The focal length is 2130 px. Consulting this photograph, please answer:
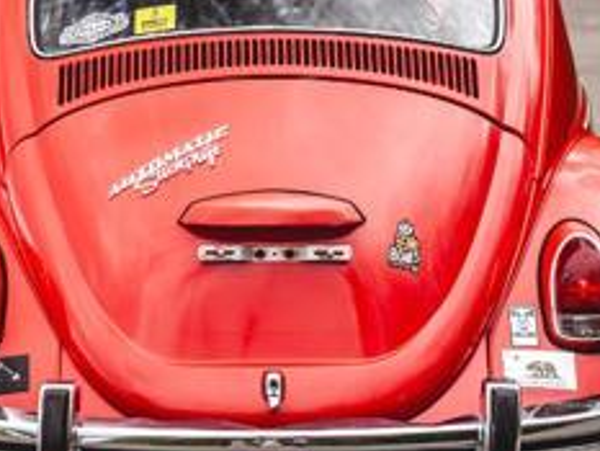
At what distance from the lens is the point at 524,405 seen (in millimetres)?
4411

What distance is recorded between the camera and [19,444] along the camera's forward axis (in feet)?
14.2

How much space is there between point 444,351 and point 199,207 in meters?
0.60

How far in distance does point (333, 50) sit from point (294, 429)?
105 centimetres

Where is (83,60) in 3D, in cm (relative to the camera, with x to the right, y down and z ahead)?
(-51, -39, 500)

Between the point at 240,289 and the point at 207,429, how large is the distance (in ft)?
1.08

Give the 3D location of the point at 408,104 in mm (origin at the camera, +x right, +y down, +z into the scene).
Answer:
(245, -275, 4822)

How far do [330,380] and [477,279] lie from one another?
1.42 feet

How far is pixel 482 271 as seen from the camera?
4587 millimetres

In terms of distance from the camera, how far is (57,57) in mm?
5032

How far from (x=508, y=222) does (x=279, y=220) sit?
558 millimetres

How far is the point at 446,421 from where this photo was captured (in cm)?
436

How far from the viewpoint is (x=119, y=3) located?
17.0ft

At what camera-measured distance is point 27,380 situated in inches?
174

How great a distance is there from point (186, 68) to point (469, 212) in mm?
745

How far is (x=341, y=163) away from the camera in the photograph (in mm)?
4605

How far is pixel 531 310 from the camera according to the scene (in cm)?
458

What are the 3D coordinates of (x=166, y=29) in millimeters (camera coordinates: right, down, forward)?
(-318, -465, 5041)
